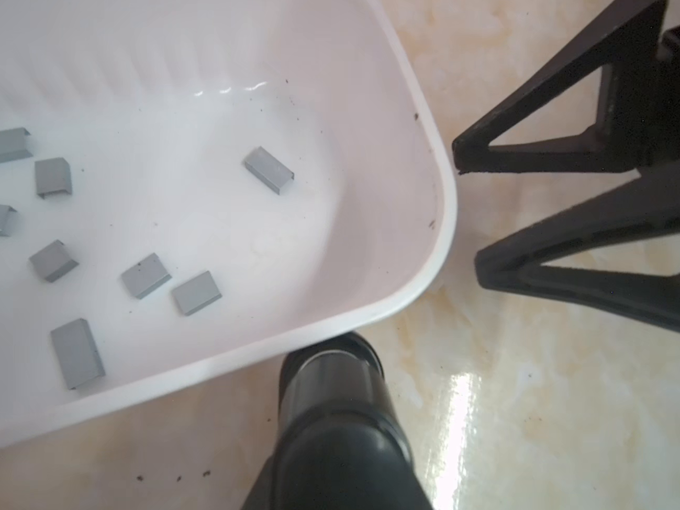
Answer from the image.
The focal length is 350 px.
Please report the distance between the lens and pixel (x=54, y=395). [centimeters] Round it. 15 centimeters
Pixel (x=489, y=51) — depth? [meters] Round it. 0.26 meters
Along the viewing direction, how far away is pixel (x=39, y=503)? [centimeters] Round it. 14 centimeters
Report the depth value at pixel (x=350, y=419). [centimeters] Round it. 6 centimeters
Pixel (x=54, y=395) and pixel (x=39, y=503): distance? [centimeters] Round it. 4 centimeters
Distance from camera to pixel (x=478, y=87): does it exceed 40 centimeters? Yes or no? no
